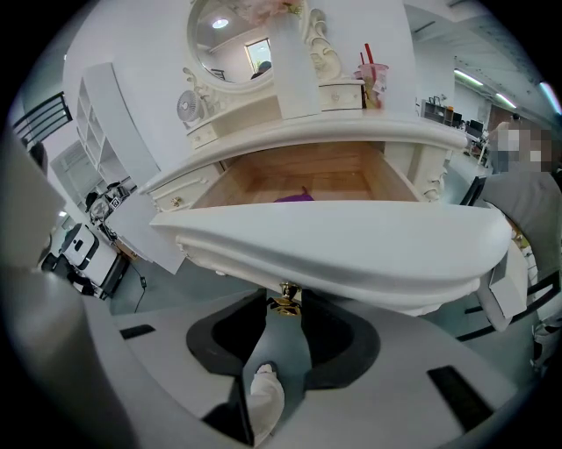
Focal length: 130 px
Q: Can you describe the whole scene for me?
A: A gripper is in front of an ornate cream dressing table whose wide middle drawer is pulled open, showing a wooden interior with something purple inside. A cup with a red straw and a small fan sit on the table, below and beside a mirror. Around it is a bright room with shelves on the left and a person on the right whose face is blurred out.
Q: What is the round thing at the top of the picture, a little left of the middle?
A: It is a mirror in an ornate cream-coloured frame.
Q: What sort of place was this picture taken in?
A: It looks like an indoor office or lab space with white walls and a grey floor.
Q: Is the spot at 172,278 or is the small gold knob at 285,302 the farther one from the camera?
A: the spot at 172,278
Q: Which one is closer to the lens, the spot at 247,151 or the spot at 184,271, in this image?
A: the spot at 247,151
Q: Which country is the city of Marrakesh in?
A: Marrakesh is in Morocco.
